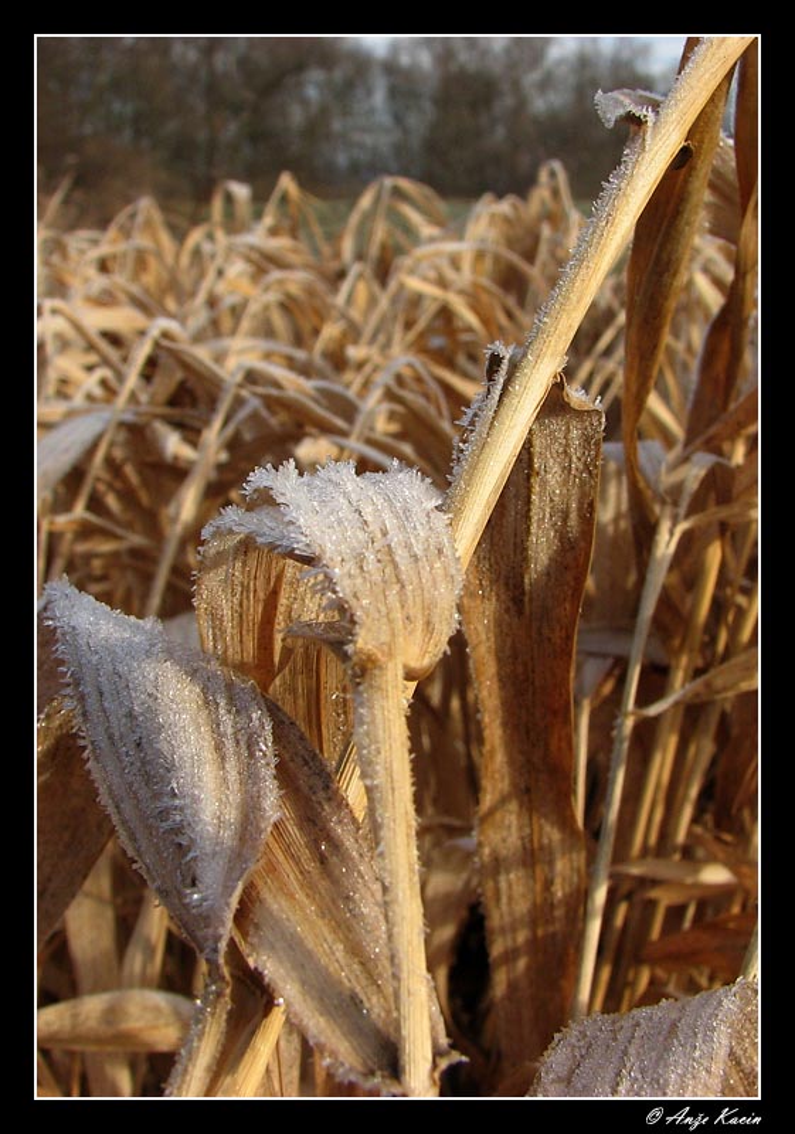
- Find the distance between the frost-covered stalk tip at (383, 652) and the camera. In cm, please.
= 28.5
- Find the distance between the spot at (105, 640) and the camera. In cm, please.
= 33.4
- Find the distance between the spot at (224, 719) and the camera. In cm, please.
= 31.7
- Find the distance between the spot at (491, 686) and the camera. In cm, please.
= 41.7
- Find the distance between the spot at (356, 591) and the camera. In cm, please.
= 28.6
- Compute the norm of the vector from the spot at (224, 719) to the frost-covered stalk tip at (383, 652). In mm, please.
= 49
